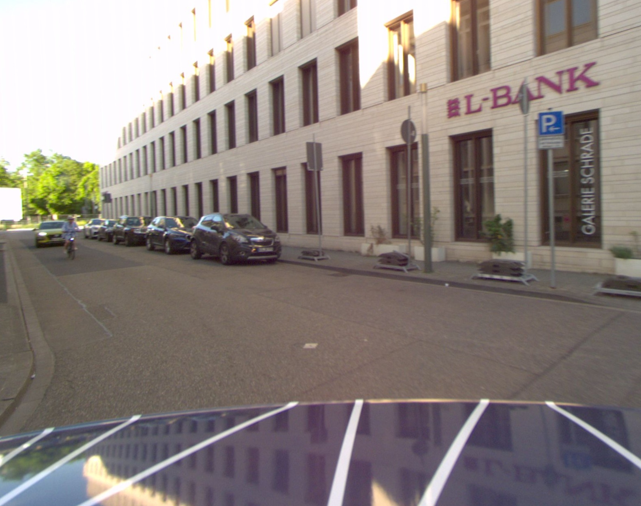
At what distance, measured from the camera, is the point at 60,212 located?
6989 centimetres

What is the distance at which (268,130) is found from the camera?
1729cm

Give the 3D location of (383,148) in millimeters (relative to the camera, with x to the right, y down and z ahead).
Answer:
(2098, -3450, 11762)

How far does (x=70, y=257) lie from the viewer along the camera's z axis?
15.9 m

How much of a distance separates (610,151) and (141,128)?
117 feet

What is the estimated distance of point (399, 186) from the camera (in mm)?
12274

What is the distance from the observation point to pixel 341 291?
8.10 meters

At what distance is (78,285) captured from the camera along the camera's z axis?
10447 mm

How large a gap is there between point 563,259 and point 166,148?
2819cm

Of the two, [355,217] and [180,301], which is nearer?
[180,301]

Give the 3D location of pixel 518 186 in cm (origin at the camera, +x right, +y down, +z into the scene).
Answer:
(487, -162, 849)

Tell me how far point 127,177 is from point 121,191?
6104mm

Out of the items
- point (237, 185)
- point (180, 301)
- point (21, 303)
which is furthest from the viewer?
point (237, 185)

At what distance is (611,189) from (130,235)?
21005 mm

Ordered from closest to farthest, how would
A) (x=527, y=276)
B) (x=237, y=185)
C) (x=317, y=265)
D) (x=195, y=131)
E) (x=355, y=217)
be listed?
(x=527, y=276)
(x=317, y=265)
(x=355, y=217)
(x=237, y=185)
(x=195, y=131)

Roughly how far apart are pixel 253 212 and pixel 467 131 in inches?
499

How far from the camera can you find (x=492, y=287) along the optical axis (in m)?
7.42

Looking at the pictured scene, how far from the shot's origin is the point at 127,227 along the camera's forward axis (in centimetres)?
2113

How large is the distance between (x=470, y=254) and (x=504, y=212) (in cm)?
147

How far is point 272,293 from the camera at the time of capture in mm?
7979

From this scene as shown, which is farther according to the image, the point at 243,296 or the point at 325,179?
the point at 325,179

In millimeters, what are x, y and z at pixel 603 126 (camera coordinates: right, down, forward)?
(5878, -2591, 6883)
